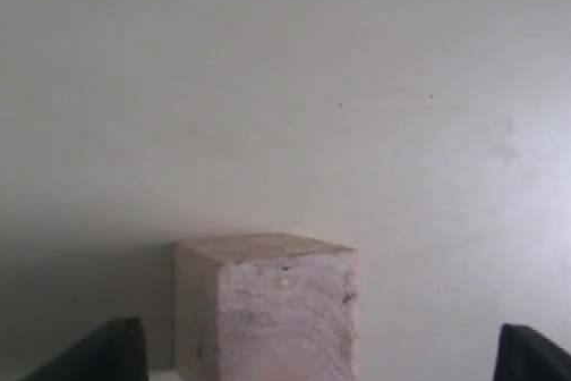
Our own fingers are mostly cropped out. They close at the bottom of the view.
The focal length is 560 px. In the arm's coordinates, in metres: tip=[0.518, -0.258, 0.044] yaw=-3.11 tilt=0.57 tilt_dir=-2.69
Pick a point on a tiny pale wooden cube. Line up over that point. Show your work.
Tiny pale wooden cube: at (267, 301)
Spot straight below the gripper: (281, 330)
Gap right in the image ≈ -0.004 m
Gap up in the image ≈ 0.008 m
Image right, in the arm's axes = (cos(yaw), sin(yaw)) = (cos(-3.11), sin(-3.11)) = (-1.000, -0.032)
Image up, in the arm's axes = (-sin(yaw), cos(yaw)) = (0.032, -1.000)
Move = gap right × image right + gap up × image up = -0.004 × (-1.000, -0.032) + 0.008 × (0.032, -1.000) = (0.004, -0.008) m
Goal = tip + move = (0.518, -0.258) + (0.004, -0.008) = (0.522, -0.266) m
Distance to move = √(0.004² + (-0.008)²) = 0.009 m
Lined up already (within 0.02 m)? 0.009 < 0.02, so yes
